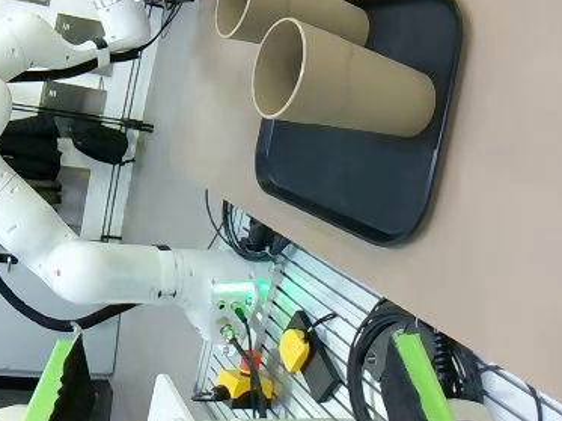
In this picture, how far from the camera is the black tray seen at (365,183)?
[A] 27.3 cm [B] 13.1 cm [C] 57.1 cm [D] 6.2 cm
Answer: C
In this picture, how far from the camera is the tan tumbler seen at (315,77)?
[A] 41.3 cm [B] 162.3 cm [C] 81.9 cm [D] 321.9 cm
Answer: A
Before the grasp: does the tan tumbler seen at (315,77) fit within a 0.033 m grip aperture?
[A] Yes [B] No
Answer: B
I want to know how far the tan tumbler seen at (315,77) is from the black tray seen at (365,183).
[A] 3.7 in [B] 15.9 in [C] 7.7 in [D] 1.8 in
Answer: C
